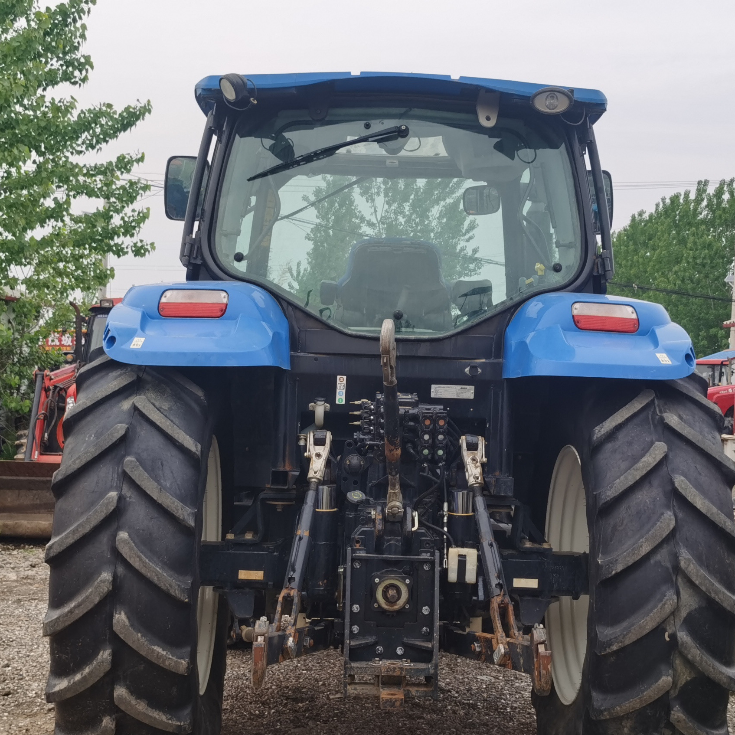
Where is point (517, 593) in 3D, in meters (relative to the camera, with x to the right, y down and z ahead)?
(0.47, 0.72, 3.52)

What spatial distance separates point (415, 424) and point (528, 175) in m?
1.17

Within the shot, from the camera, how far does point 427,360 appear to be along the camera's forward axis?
12.5ft

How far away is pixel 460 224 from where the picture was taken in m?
4.10

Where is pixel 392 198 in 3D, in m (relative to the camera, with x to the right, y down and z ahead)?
(0.09, -0.62, 4.10)

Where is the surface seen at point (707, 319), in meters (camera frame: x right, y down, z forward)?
(14.23, -1.99, 47.07)

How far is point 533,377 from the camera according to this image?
11.7 ft

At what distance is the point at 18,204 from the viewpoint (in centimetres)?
1216

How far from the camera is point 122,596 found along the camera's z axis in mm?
3123

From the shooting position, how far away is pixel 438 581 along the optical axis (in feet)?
10.8

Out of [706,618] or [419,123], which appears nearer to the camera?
[706,618]

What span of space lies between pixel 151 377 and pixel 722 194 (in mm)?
47826

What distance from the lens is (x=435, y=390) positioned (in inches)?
149

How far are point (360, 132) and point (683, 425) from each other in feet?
5.19

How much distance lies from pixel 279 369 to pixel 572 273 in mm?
1142

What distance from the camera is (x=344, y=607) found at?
327cm

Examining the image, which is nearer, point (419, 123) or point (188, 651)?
point (188, 651)

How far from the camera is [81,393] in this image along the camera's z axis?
350 centimetres

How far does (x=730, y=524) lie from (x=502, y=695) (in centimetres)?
196

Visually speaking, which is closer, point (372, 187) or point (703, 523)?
point (703, 523)

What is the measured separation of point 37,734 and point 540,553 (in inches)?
81.9
